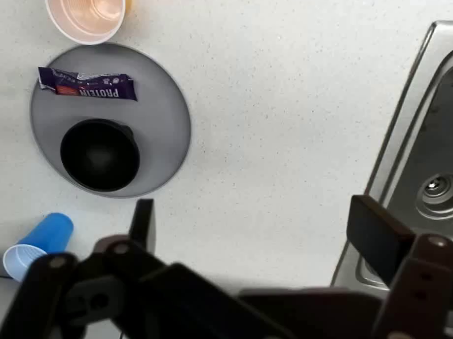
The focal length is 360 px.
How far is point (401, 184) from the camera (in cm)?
61.3
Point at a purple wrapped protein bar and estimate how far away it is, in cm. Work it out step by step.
Position in the image: (90, 86)
Edge pixels: (38, 79), (134, 88)
Size in pixels = sqrt((134 - 38)^2 + (88 - 79)^2) = 96 px
True size: about 14.6 cm
Distance = focal length * true size / size in pixels = 360 * 14.6 / 96 = 54.8 cm
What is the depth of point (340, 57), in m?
0.52
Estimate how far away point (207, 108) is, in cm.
57.3
